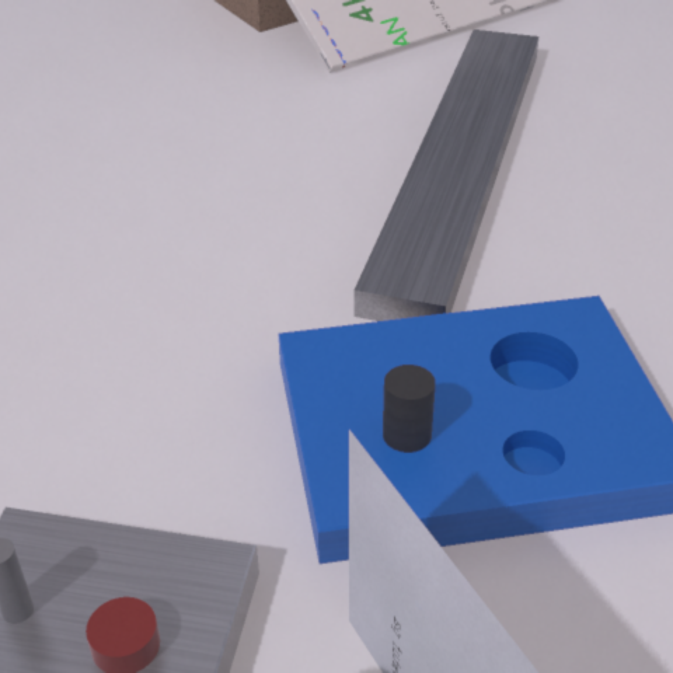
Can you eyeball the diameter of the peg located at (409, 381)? 12 mm
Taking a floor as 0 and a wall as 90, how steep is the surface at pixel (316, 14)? 31 degrees
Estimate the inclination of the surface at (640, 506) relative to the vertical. 0 degrees
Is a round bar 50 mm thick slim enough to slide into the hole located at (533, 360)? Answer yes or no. No
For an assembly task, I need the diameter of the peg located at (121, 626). 14 mm
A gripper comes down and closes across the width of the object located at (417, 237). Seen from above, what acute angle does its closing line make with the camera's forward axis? 73 degrees
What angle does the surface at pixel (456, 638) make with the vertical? 0 degrees
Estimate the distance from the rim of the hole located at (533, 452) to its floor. 6 mm
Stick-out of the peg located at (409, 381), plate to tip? 18 mm
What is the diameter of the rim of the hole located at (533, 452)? 15 mm
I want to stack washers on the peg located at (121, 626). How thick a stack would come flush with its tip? 7 mm
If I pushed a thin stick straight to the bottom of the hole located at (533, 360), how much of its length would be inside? 11 mm
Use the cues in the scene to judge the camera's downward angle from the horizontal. 41 degrees
